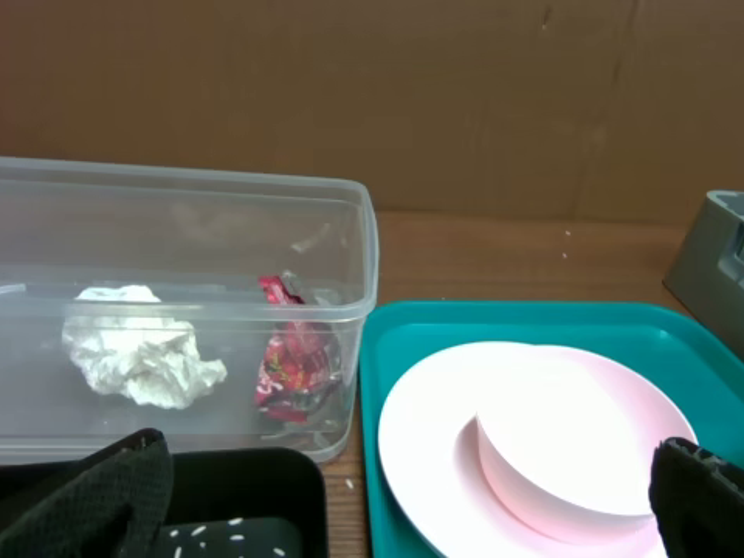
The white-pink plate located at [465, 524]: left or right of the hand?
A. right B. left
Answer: A
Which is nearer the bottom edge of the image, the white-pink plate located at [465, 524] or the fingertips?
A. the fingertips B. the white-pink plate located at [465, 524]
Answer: B
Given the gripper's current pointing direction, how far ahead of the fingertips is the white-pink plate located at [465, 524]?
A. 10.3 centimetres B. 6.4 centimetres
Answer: A
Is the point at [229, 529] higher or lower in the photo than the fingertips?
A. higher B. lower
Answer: B
